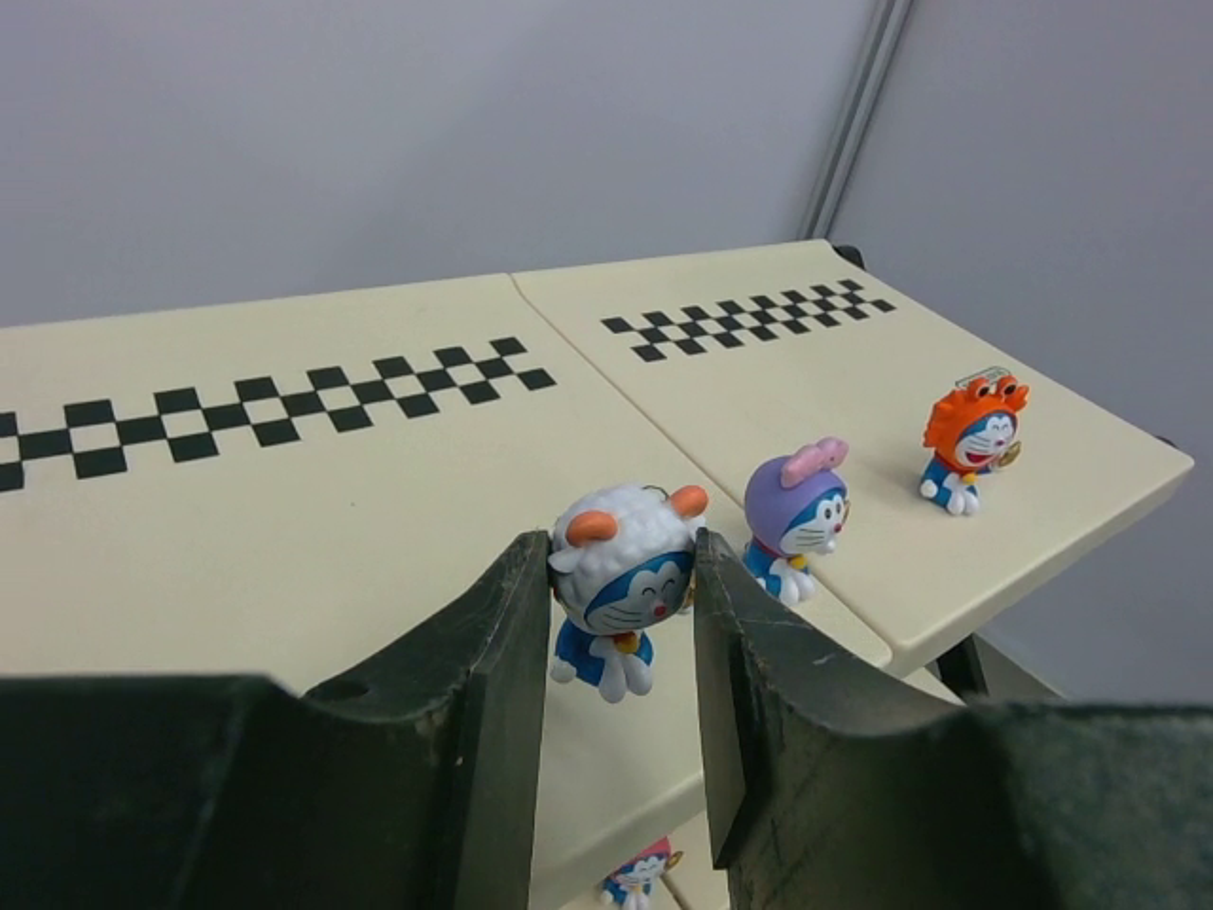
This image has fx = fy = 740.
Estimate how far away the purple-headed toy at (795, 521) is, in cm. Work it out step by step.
Physical span ≈ 2.6 cm
Opposite edges: (746, 520), (843, 523)
Span in pixels = √((843 − 746)² + (523 − 520)²) = 97 px
Depth = focal length × physical span / span in pixels = 740 × 2.6 / 97 = 19.8 cm
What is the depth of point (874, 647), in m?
0.213
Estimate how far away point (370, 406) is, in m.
0.262
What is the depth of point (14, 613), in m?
0.173
